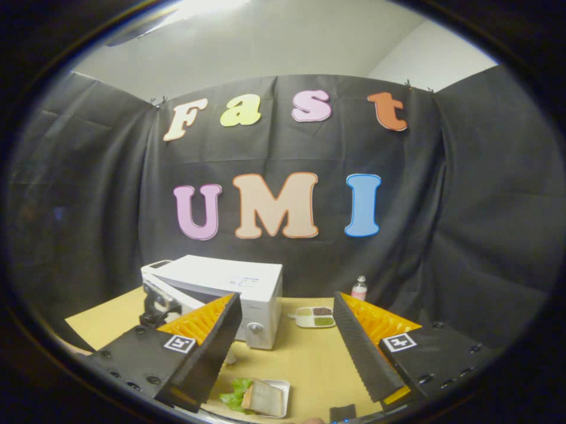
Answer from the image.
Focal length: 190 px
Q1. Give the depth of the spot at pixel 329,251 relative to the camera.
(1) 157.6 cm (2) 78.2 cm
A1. 2

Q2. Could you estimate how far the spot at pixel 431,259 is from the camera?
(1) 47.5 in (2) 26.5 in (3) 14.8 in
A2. 2

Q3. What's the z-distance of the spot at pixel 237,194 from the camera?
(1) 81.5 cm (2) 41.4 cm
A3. 1

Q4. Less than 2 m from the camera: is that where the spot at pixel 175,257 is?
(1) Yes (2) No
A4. 1

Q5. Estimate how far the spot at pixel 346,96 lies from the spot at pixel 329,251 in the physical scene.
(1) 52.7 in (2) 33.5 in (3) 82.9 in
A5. 2

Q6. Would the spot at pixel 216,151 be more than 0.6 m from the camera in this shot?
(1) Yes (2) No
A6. 1

